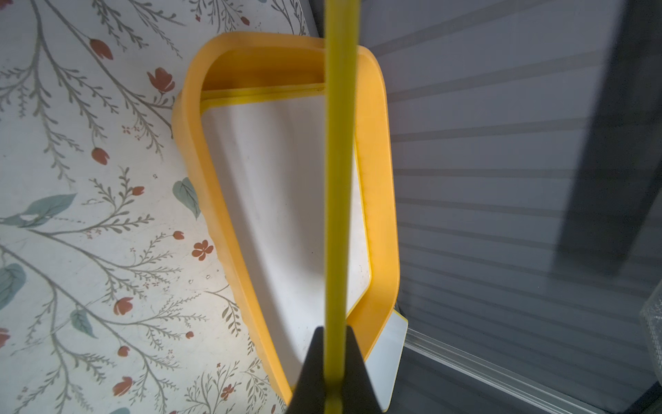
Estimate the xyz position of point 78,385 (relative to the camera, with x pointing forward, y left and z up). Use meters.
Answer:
(0.149, 0.162, -0.108)

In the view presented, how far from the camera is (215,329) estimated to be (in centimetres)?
21.8

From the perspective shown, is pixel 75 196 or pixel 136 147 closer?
pixel 75 196

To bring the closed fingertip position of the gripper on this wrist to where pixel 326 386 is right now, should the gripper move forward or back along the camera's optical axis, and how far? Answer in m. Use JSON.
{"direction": "back", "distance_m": 0.027}

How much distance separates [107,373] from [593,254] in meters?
0.519

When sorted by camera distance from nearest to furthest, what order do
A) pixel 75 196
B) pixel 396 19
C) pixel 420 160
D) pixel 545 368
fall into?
pixel 75 196
pixel 396 19
pixel 420 160
pixel 545 368

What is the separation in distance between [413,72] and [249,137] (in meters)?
0.222

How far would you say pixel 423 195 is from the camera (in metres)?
0.389

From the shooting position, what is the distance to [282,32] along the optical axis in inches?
9.79

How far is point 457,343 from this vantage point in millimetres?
602

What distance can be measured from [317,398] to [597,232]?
1.313 ft

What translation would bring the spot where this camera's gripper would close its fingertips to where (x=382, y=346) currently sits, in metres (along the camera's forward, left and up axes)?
(0.442, -0.120, -0.252)

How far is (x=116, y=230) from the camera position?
0.516ft

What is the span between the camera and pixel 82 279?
0.480ft

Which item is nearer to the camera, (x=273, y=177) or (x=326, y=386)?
(x=326, y=386)

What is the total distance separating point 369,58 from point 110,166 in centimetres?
24.6

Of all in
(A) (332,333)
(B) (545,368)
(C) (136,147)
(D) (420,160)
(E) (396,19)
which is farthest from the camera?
(B) (545,368)

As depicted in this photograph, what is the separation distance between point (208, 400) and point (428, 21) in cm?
42.4

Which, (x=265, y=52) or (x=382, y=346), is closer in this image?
(x=265, y=52)

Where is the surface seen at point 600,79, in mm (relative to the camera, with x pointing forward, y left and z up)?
(212, -247, 109)

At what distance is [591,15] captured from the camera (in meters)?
0.194

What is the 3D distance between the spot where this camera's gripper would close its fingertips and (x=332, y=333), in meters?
0.035

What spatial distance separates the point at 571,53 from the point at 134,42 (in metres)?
0.358

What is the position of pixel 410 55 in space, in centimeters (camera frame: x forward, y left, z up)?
(28.0, -9.6, 17.1)

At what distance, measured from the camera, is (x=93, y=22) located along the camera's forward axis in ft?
0.461

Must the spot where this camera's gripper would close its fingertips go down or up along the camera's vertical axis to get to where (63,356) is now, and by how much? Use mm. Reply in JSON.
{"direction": "down", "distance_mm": 36}

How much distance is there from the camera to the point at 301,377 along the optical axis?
0.069m
